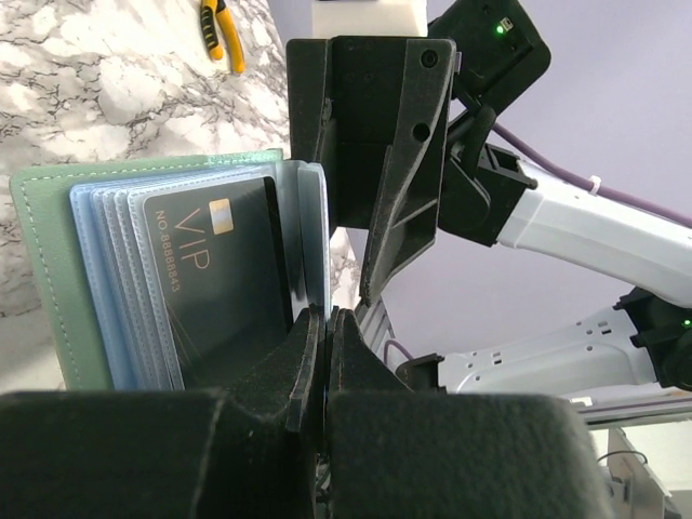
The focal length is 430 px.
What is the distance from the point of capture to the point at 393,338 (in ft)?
2.70

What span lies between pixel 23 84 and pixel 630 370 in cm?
51.1

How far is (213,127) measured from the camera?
0.43 m

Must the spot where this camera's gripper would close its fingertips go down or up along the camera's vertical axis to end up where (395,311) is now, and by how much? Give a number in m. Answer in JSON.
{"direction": "down", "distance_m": 0.070}

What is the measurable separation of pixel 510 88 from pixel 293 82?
14.9 cm

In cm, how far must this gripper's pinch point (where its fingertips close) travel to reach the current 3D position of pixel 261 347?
2.9

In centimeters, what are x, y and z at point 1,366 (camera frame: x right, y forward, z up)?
(-17.2, 20.7, -5.0)

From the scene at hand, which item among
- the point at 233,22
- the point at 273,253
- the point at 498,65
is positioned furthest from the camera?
the point at 233,22

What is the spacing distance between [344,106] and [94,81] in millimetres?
207

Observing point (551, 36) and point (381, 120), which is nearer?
point (381, 120)

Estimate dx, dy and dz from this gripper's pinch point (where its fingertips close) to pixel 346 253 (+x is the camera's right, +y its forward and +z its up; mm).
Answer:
(1, 564, 38)

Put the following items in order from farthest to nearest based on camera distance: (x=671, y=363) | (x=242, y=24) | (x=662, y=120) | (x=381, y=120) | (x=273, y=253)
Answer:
1. (x=662, y=120)
2. (x=242, y=24)
3. (x=671, y=363)
4. (x=381, y=120)
5. (x=273, y=253)

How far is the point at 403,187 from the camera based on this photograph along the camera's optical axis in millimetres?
190

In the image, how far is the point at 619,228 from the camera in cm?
31.6

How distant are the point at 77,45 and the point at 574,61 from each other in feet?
1.99

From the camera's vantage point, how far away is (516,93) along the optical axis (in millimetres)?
274

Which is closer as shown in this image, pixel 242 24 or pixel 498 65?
pixel 498 65

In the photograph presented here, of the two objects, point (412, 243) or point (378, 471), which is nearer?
point (378, 471)

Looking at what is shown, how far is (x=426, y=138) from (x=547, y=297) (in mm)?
619

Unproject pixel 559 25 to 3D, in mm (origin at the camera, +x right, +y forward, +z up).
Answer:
(293, 584, 334)

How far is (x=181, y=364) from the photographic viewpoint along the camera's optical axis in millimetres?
134

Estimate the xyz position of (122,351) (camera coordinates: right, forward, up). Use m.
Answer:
(-0.068, 0.127, -0.026)

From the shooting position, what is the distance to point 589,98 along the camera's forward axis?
0.60 meters

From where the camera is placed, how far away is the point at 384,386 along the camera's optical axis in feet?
0.26

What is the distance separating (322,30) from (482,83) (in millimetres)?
114

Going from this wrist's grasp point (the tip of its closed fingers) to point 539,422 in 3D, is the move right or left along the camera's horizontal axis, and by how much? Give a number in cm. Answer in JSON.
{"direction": "right", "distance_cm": 2.1}

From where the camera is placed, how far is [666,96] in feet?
1.90
